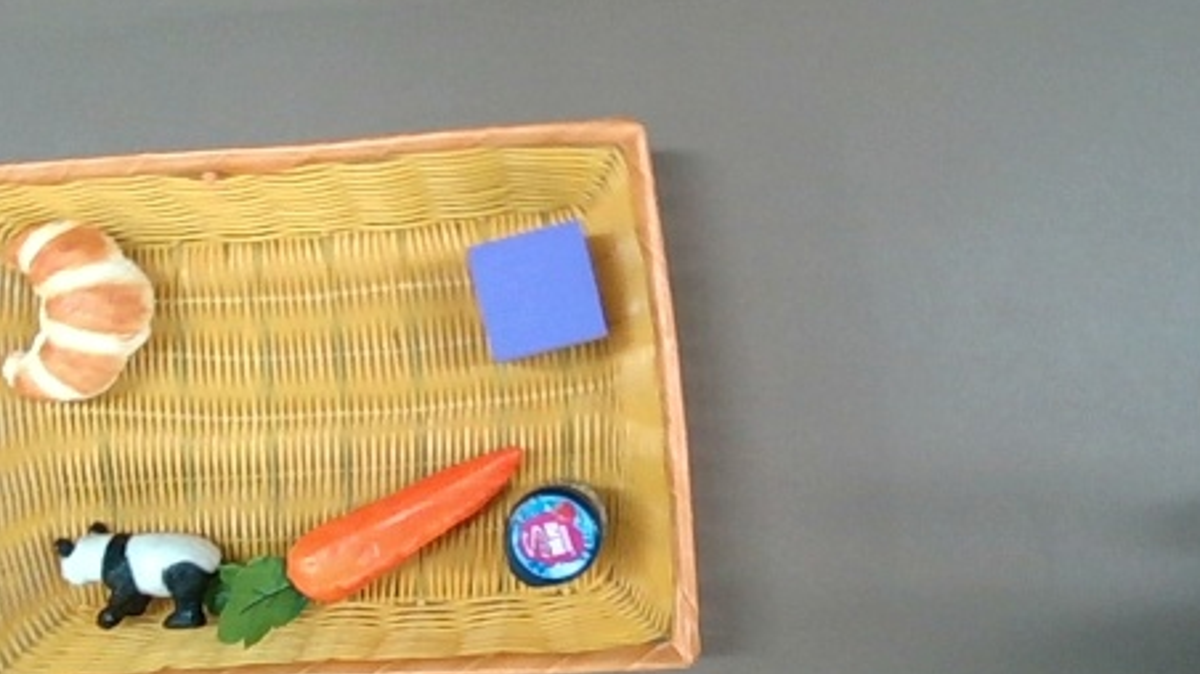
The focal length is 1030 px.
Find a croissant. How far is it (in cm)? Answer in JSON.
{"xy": [99, 298], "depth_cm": 54.4}
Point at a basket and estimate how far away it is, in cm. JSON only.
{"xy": [311, 372], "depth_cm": 58.9}
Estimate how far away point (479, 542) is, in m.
0.583
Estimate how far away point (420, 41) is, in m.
0.591
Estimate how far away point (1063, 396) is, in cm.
58.0
